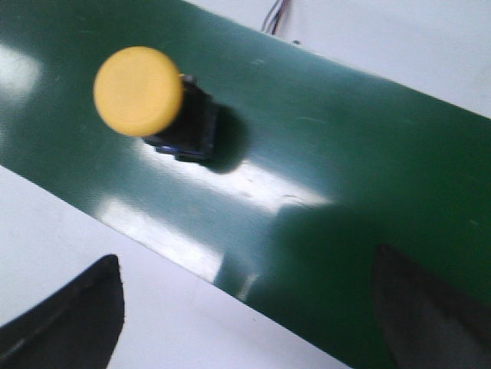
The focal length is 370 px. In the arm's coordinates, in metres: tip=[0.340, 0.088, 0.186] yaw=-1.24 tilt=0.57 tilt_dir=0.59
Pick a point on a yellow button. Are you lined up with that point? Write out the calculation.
Yellow button: at (139, 90)
Where the gripper would land: (277, 264)
Gap right in the image ≈ -0.043 m
Gap up in the image ≈ 0.071 m
Image right, in the arm's axes = (cos(yaw), sin(yaw)) = (cos(-1.24), sin(-1.24)) = (0.325, -0.946)
Image up, in the arm's axes = (-sin(yaw), cos(yaw)) = (0.946, 0.325)
Move = gap right * image right + gap up * image up = -0.043 * (0.325, -0.946) + 0.071 * (0.946, 0.325) = (0.053, 0.064) m
Goal = tip + move = (0.340, 0.088) + (0.053, 0.064) = (0.393, 0.152) m
Length of the move = sqrt(0.053^2 + 0.064^2) = 0.083 m
Lined up (within 0.02 m)? 0.083 >= 0.02, so no
